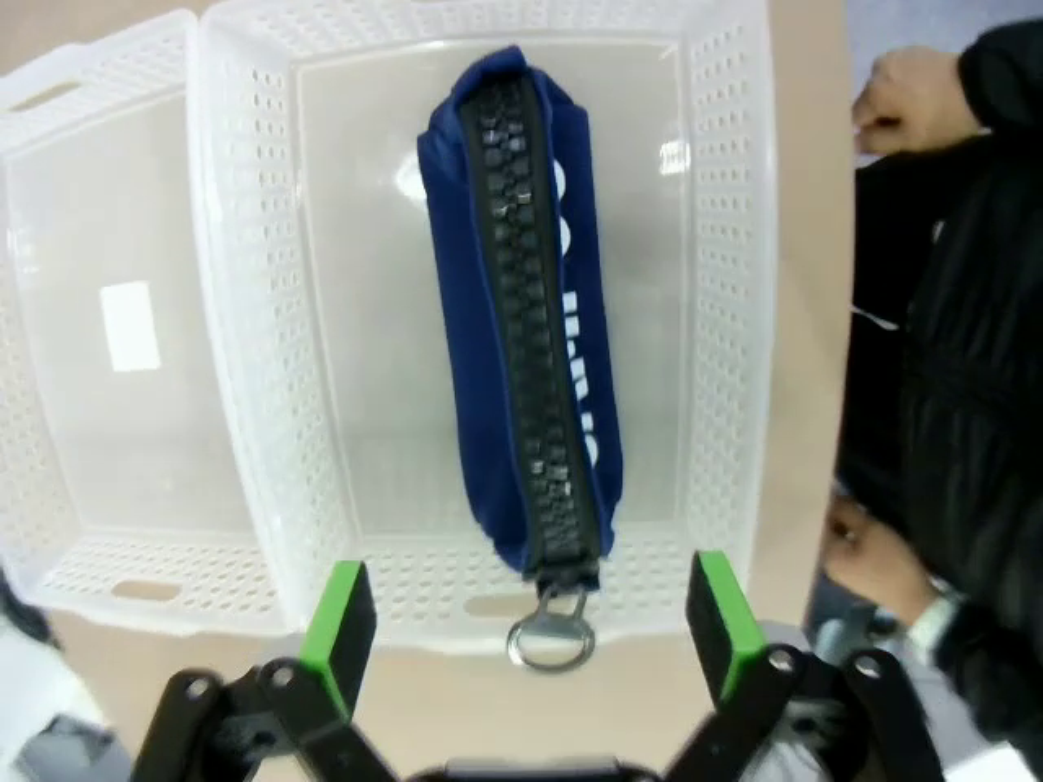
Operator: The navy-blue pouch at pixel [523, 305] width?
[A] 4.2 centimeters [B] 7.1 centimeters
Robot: [B] 7.1 centimeters
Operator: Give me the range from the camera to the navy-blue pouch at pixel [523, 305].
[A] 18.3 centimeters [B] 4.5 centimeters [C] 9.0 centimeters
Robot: [A] 18.3 centimeters
